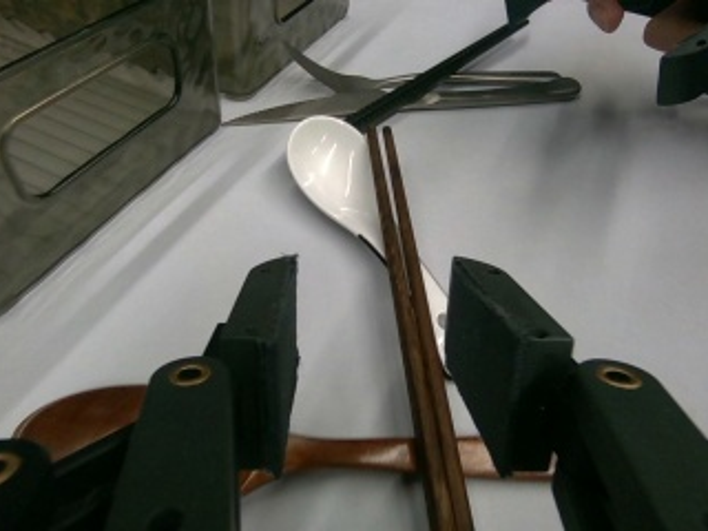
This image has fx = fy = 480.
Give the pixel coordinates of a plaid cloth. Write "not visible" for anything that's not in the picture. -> not visible
Do you have the white spoon in sight? (Y/N) -> Y
